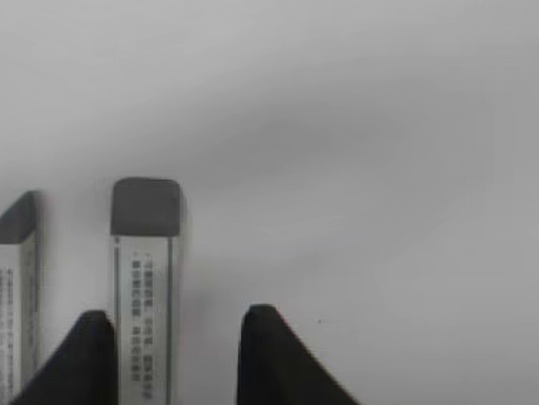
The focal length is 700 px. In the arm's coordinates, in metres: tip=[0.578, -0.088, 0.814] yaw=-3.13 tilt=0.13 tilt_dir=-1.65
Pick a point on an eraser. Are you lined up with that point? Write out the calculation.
Eraser: at (144, 201)
Spot straight below the gripper: (174, 282)
Offset right in the image ≈ -0.007 m
Offset up in the image ≈ 0.018 m
Image right, in the arm's axes = (cos(yaw), sin(yaw)) = (cos(-3.13), sin(-3.13)) = (-1.000, -0.012)
Image up, in the arm's axes = (-sin(yaw), cos(yaw)) = (0.012, -1.000)
Move = offset right × image right + offset up × image up = -0.007 × (-1.000, -0.012) + 0.018 × (0.012, -1.000) = (0.007, -0.018) m
New position = tip + move = (0.578, -0.088) + (0.007, -0.018) = (0.585, -0.106) m
Length of the move = √(0.007² + (-0.018)²) = 0.019 m
Lined up (within 0.02 m)? 0.019 < 0.02, so yes
